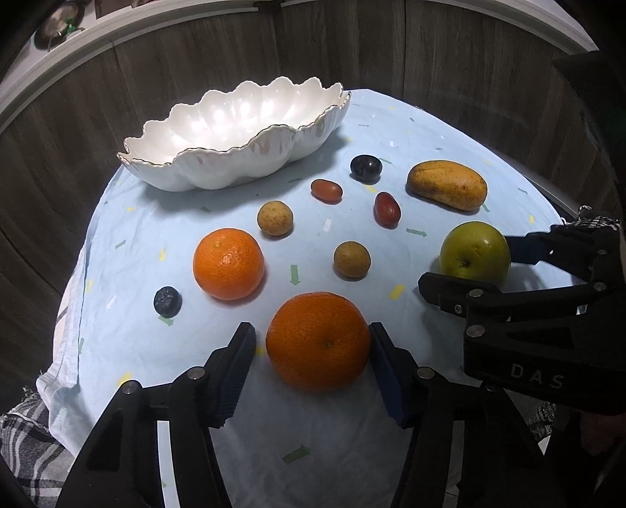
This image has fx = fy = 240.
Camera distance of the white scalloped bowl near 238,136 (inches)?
About 11.7 in from the camera.
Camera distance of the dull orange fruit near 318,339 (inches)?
About 3.6 in from the camera.
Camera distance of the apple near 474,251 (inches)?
About 4.3 in from the camera.
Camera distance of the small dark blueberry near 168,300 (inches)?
About 5.4 in from the camera.
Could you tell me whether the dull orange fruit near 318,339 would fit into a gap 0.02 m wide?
No.
